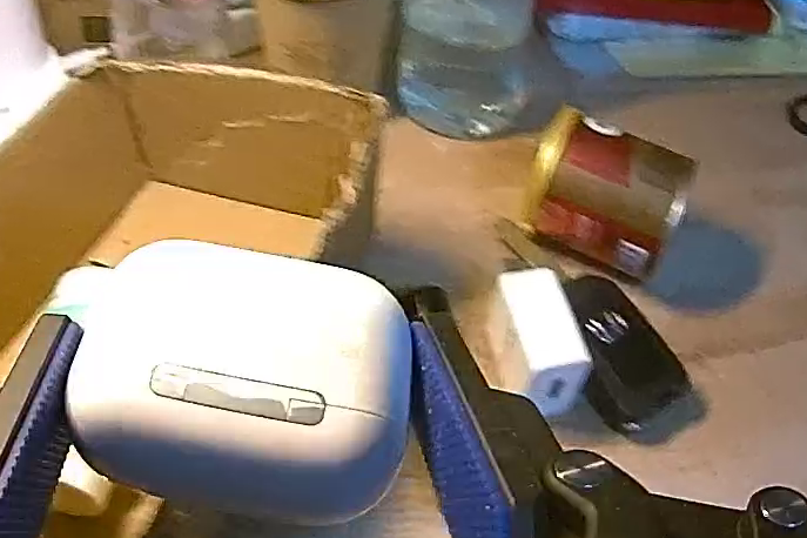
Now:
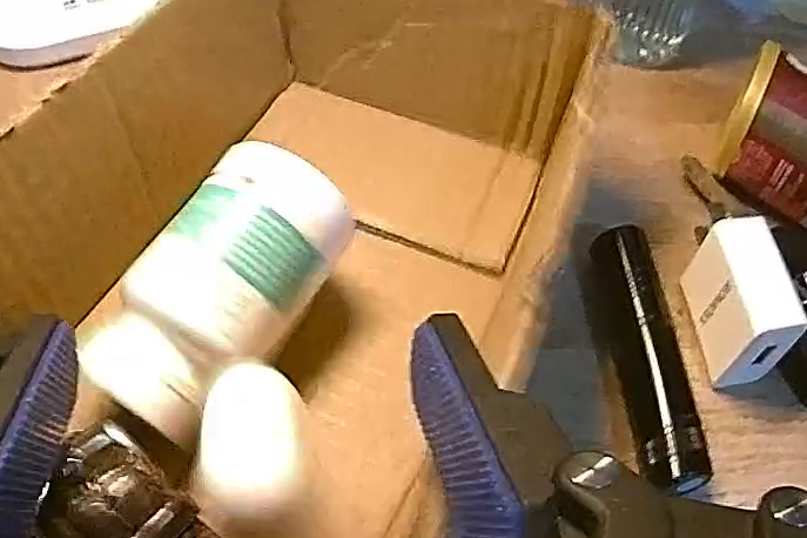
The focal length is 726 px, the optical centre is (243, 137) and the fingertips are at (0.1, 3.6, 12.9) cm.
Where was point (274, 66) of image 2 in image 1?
[128, 168]
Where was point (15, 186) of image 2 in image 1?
out of view
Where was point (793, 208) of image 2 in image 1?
[604, 255]
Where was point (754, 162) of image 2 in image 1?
[555, 218]
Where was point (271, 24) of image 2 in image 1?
[122, 134]
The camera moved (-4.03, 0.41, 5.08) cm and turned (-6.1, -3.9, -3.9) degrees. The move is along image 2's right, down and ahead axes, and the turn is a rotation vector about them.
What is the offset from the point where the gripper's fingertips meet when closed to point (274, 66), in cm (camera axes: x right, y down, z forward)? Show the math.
Same point in image 1: (128, 168)
Lens distortion: small
Without the rotation = (128, 168) rotated by (6.1, 3.9, 3.9) degrees = (179, 85)
Parallax in x = 179 - 274 = -95 px
Pixels from centre = 179 - 243 = -64 px
Depth = (focal length * move right - pixels from centre * move ahead) / parallax = (726 * (-4.03) - (-64) * 5.08) / (-95) = (-2925.78 - (-325.12)) / (-95) = -2600.66 / (-95) = 27.4 cm
Right of the camera = (x - centre x) * depth / focal length = (274 - 243) * 27.4 / 726 = 1.2 cm
Down from the camera = (y - centre y) * depth / focal length = (66 - 137) * 27.4 / 726 = -2.7 cm
From the fingertips = (right, down, depth) - fingertips = (1.2, -2.7, 27.4) - (0.1, 3.6, 12.9) = (1.1, -6.3, 14.5) cm
Would the fingertips close on that exact spot? no
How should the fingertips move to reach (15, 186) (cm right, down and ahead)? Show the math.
Same point in image 1: out of view, so can't triangulate
Depth: about 18.4 cm
Right of the camera: about -6.0 cm
Down from the camera: about 1.3 cm
From the fingertips = (right, down, depth) - fingertips = (-6.0, 1.3, 18.4) - (0.1, 3.6, 12.9) = (-6.1, -2.3, 5.5) cm
Would the fingertips close on that exact spot? no
